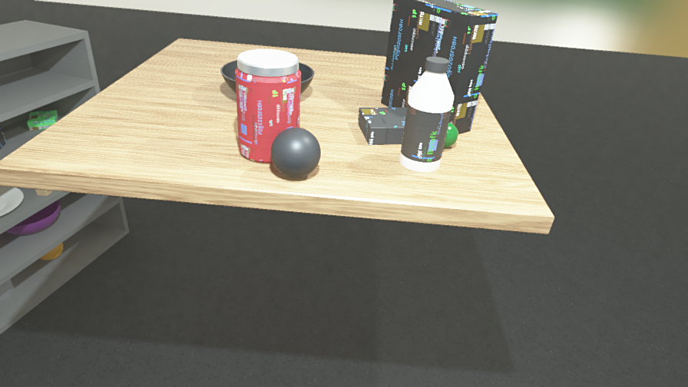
1. At what distance from the camera does the box located at <440, 38> appear? Use cm. Leave out the unit.
73.3
2. Is the bottle located at <427, 118> less than 40 centimeters away from where the picture was taken?
No.
3. Measure how much further back the point at <169, 202> is relative to the ball located at <296, 152>. Use cm. Leave out the unit.
136.9
